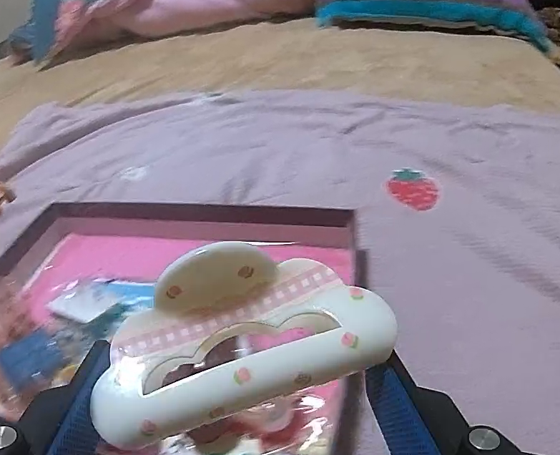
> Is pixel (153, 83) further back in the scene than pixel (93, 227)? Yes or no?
Yes.
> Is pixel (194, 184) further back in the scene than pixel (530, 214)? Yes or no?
Yes.
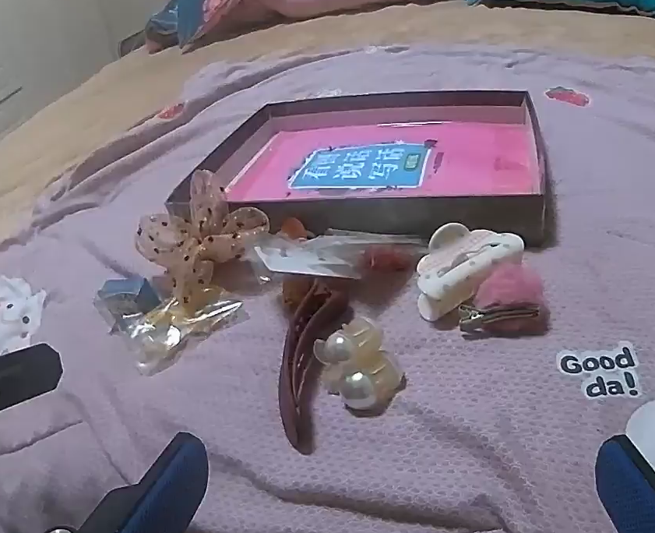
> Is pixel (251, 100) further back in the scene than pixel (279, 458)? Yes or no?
Yes.
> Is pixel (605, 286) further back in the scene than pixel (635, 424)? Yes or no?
Yes.
